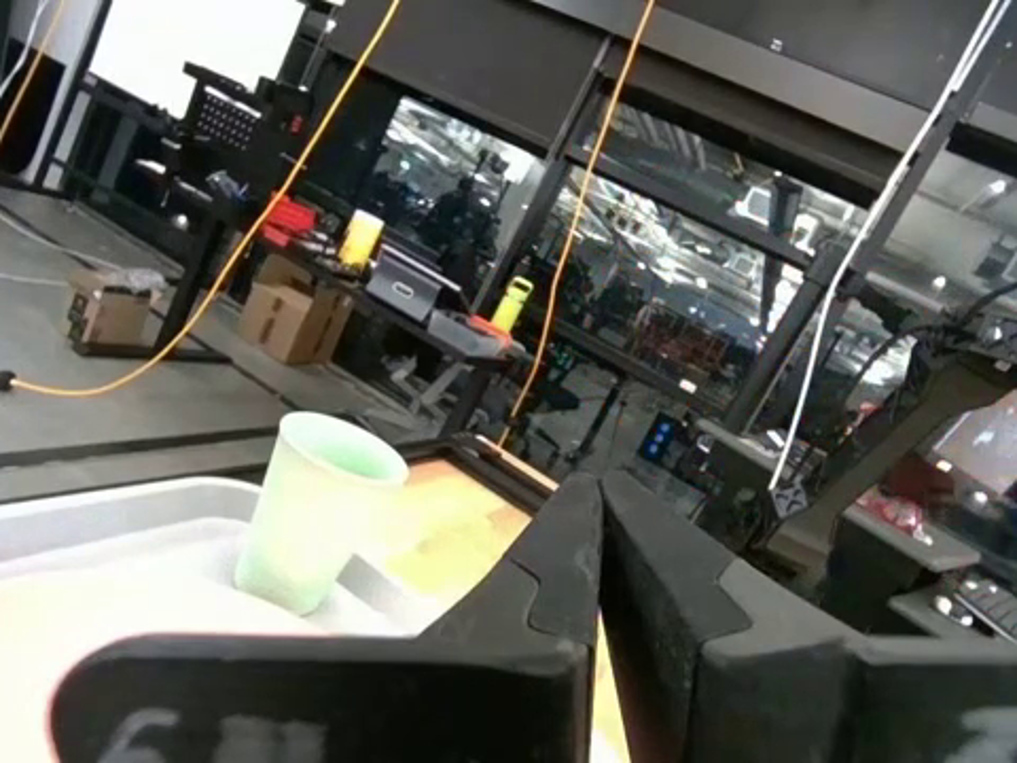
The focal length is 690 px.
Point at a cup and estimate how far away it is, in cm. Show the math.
Location: (320, 441)
Edge pixels: (278, 603), (354, 426)
Apparent span = √((354 − 278)² + (603 − 426)²) = 193 px
Actual span ≈ 11.6 cm
Distance = focal length × actual span ÷ apparent span = 690 × 11.6 ÷ 193 = 41.5 cm
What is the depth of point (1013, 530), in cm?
304.9
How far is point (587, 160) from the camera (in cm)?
321.6
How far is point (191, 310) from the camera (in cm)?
262.9
